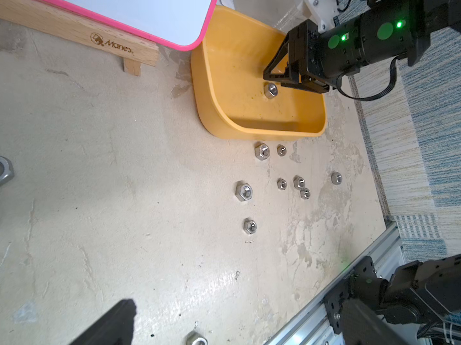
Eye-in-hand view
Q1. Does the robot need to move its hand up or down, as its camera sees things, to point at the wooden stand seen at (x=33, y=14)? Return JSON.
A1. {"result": "up"}

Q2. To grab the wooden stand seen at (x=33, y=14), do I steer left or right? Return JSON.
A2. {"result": "left"}

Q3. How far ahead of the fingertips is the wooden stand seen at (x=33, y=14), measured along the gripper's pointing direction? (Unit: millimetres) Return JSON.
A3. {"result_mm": 154}

